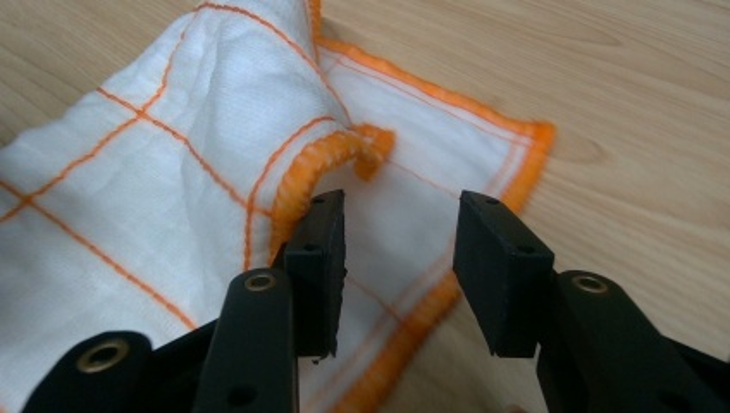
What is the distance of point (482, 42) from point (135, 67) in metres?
0.153

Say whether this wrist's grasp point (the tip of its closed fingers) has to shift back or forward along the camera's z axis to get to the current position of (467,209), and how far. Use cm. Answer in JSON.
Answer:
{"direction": "back", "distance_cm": 2.2}

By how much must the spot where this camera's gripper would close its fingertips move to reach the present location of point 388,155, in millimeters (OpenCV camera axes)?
(0, -25, 27)

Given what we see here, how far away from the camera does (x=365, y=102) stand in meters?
0.154

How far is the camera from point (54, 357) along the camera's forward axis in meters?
0.096

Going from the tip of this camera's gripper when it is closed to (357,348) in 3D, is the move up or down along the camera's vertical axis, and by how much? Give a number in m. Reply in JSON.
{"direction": "down", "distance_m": 0.034}

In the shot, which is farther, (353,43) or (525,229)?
(353,43)

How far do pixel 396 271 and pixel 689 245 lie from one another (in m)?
0.091

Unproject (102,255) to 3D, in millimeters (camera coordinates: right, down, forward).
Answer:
(-89, 17, 126)

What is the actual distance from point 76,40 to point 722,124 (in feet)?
0.944

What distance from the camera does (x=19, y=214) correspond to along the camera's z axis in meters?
0.136

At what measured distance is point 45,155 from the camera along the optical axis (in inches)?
5.85

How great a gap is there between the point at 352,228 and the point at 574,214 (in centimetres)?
7.4

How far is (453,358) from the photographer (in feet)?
0.339

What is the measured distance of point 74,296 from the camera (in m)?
0.120

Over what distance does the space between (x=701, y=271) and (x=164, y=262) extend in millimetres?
164

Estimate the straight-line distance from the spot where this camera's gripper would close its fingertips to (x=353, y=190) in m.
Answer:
0.027

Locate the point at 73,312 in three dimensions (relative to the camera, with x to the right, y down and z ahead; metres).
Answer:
(-0.087, 0.032, 0.111)

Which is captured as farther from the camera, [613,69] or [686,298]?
[613,69]

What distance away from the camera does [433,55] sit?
0.544 feet

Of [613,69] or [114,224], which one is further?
[613,69]

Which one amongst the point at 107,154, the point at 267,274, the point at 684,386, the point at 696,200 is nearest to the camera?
the point at 684,386

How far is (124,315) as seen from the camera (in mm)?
101

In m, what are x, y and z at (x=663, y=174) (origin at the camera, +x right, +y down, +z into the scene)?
(0.104, -0.011, 0.129)

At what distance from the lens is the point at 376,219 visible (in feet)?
0.415

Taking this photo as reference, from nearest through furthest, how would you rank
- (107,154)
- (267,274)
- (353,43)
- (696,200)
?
1. (267,274)
2. (696,200)
3. (107,154)
4. (353,43)
